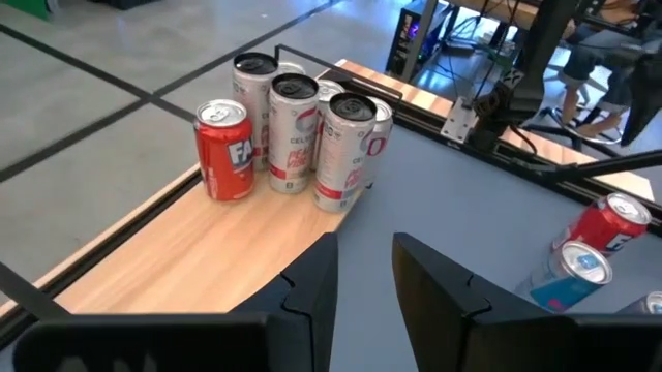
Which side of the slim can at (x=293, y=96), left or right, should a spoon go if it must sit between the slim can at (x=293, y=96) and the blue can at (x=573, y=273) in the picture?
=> right
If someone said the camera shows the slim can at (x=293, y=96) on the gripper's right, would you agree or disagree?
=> disagree
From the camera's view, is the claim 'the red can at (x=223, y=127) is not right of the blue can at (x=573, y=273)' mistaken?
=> no
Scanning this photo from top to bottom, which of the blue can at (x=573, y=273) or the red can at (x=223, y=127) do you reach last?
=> the blue can
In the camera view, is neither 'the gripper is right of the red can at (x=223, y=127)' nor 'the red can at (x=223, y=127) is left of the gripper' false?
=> yes
